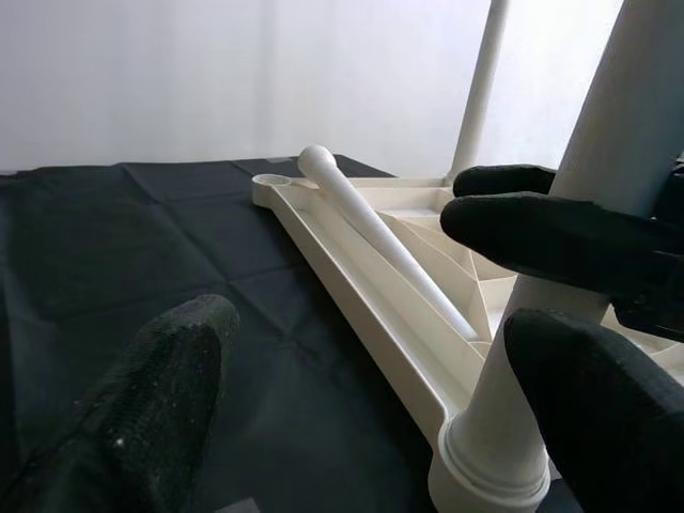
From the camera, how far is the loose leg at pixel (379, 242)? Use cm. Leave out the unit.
38.4
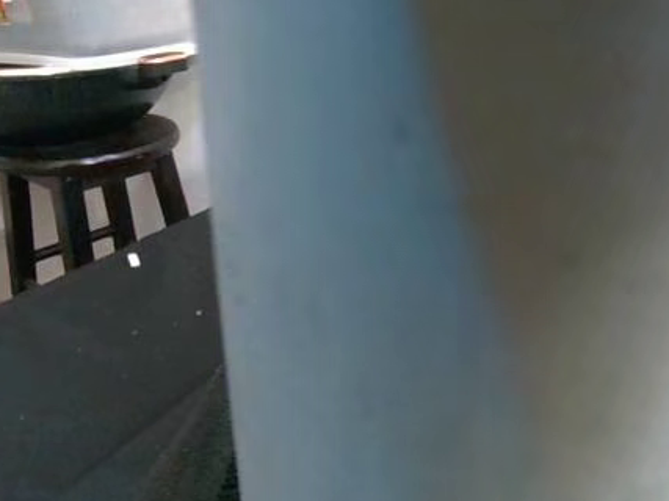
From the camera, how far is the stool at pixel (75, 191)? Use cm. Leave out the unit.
83.2
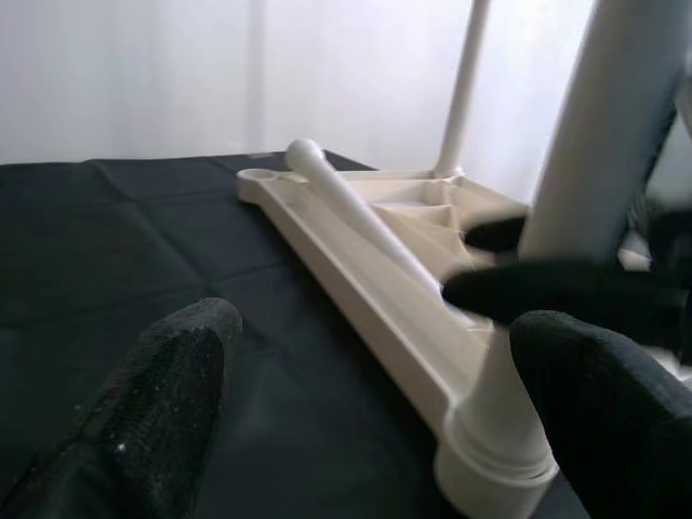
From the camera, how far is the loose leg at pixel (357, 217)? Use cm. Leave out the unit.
39.8
